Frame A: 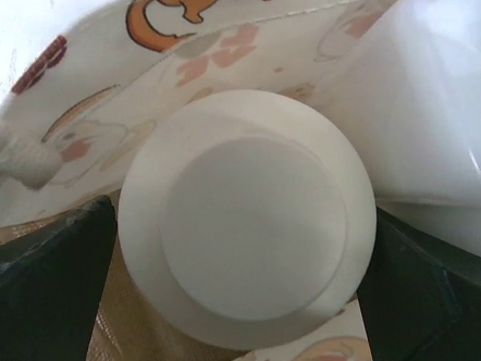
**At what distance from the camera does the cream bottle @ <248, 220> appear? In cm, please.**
9.1 cm

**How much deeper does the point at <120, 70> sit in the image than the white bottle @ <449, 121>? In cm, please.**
2.8 cm

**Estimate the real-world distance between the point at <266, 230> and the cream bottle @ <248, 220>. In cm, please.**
0.4 cm

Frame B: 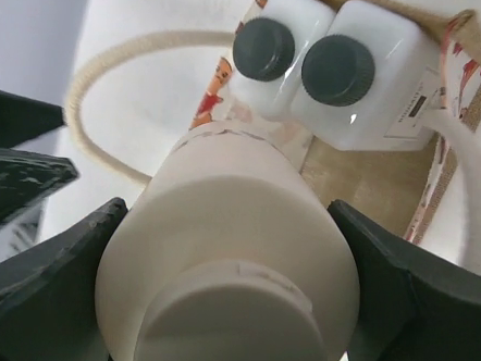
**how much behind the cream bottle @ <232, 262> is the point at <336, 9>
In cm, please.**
14.7 cm

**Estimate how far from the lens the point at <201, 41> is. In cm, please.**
28.1 cm

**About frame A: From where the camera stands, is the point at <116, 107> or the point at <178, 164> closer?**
the point at <178, 164>

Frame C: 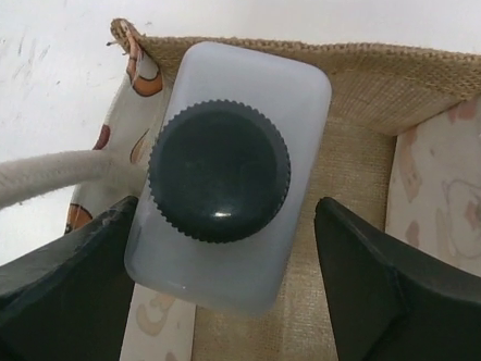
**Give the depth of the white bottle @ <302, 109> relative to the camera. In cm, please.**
11.6 cm

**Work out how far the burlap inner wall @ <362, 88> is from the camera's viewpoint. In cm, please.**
17.5 cm

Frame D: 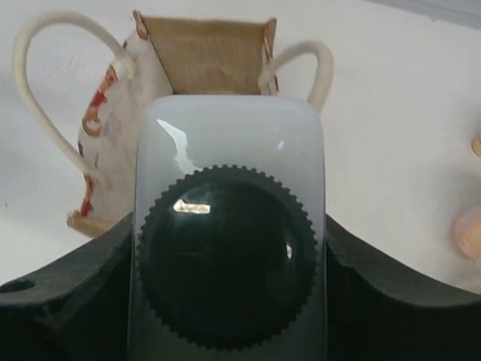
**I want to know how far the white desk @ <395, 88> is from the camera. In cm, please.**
51.2 cm

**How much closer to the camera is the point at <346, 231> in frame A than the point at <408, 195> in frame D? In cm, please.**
37.8 cm

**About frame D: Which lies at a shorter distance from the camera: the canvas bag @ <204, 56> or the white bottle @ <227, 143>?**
the white bottle

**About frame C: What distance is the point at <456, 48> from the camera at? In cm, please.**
27.0 cm

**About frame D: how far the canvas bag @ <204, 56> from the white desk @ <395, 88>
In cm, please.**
23.8 cm

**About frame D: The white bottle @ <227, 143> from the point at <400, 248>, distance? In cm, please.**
40.3 cm

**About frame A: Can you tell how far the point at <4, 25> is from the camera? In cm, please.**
23.3 cm

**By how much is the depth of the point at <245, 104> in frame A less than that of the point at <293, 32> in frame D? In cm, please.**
45.0 cm

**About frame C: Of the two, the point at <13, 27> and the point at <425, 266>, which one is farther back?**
the point at <13, 27>

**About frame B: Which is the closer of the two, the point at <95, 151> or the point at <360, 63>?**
the point at <360, 63>

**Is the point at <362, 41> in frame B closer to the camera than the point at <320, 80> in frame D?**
yes

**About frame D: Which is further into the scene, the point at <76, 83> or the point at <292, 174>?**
the point at <76, 83>

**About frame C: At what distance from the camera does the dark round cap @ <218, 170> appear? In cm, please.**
10.2 cm

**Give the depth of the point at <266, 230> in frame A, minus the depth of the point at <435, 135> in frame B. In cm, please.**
-25.3 cm

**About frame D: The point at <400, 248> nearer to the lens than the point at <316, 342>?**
no

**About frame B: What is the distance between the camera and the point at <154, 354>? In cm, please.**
7.9 cm

